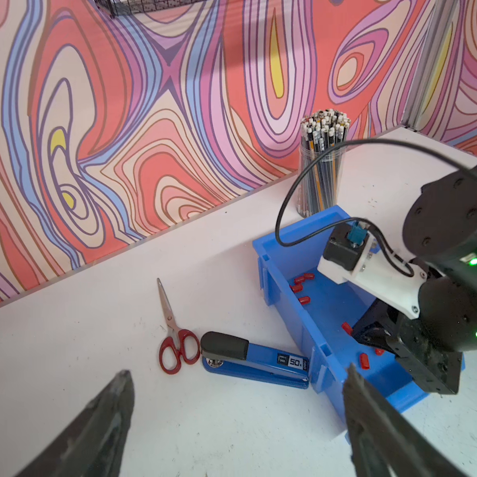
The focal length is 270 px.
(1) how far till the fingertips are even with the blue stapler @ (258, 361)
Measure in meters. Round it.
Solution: I'd say 0.18m.
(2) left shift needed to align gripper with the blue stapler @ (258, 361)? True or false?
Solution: False
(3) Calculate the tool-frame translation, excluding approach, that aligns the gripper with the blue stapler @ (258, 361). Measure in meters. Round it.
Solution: Move the gripper 0.03m to the right and 0.20m down.
